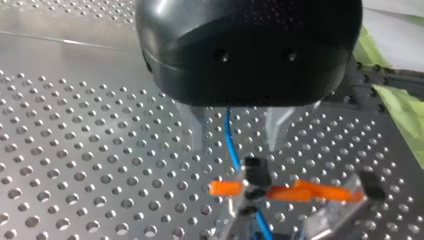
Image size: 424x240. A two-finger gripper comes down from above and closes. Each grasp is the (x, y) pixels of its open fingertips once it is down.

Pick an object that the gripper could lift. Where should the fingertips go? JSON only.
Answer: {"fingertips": [[214, 151], [244, 154]]}

